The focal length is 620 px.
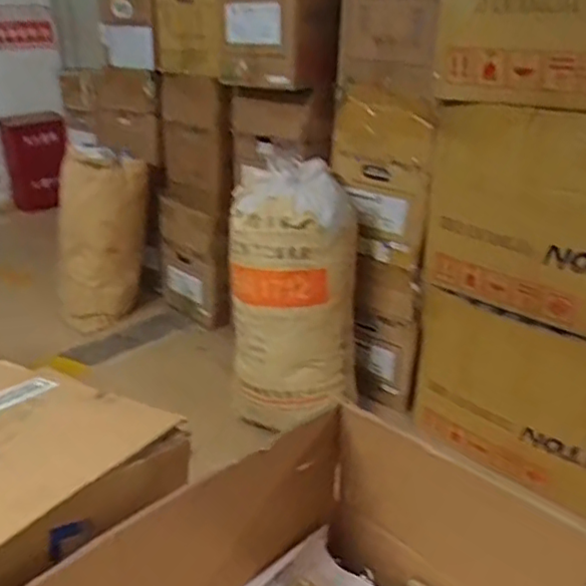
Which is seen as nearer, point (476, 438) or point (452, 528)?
point (452, 528)

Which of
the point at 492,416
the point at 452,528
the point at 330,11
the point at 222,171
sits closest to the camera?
the point at 452,528

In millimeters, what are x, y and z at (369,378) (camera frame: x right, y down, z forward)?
(261, 292, 2119)

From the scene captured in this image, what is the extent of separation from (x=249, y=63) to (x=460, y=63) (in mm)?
783

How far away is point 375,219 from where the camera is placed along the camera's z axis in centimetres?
196.2

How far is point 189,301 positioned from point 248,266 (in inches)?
45.23

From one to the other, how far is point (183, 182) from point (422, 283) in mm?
1237

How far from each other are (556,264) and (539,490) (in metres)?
0.690

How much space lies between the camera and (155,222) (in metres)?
2.849

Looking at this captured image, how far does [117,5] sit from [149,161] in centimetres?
64.6

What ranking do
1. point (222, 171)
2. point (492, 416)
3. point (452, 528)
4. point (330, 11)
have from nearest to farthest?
point (452, 528) < point (492, 416) < point (330, 11) < point (222, 171)

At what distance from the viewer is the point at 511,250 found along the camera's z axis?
1.505m

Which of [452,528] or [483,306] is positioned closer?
[452,528]

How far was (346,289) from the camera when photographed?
1.852 metres

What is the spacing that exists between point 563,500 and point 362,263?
90.2 cm

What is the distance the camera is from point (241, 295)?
1.863 m

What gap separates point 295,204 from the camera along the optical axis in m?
1.716

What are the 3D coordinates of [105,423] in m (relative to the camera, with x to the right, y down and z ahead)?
(-0.240, 0.168, 0.801)

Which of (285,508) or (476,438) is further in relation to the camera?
(476,438)

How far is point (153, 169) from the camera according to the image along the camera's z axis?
281.4cm

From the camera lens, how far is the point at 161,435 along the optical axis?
789mm

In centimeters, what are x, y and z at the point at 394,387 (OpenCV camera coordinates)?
(33.9, 31.6, 207.6)

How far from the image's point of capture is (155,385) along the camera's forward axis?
226.5 cm
